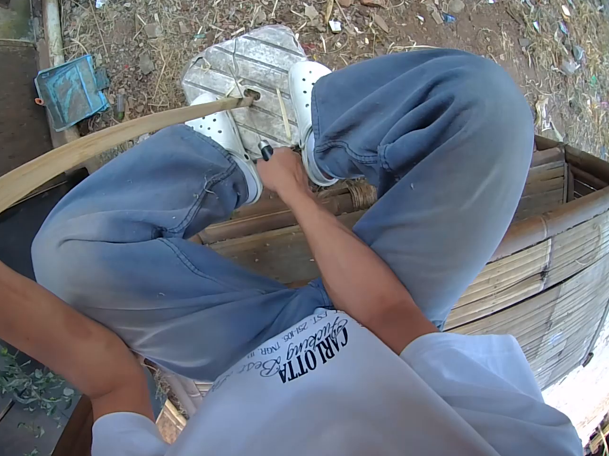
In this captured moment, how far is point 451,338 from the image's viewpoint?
22.0 cm

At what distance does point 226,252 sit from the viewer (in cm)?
87.3

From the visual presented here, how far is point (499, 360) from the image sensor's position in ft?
0.67

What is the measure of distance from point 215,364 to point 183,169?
0.29m

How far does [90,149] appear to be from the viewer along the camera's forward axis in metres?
0.17

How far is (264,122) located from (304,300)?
40.2cm

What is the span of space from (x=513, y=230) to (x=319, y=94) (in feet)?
1.58

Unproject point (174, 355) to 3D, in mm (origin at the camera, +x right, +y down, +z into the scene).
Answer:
(-141, 148, 284)

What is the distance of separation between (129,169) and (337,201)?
1.996 ft

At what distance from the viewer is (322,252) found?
35.9 centimetres

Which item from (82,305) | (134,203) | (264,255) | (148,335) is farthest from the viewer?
(264,255)

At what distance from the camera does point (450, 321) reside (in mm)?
524

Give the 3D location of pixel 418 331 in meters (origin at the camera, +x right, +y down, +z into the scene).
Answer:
(0.106, 0.091, 0.237)

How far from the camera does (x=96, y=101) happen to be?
3.003 ft

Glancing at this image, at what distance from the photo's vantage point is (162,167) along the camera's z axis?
379 mm

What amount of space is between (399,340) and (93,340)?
0.27 metres

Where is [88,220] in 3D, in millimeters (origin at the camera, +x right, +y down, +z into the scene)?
(-209, -8, 227)

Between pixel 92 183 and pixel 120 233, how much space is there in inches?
3.74

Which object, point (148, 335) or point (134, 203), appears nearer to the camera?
point (148, 335)

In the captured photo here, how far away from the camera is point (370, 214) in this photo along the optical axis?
1.064ft

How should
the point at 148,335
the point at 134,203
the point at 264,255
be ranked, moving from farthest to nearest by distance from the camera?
1. the point at 264,255
2. the point at 134,203
3. the point at 148,335

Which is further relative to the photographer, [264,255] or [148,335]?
[264,255]
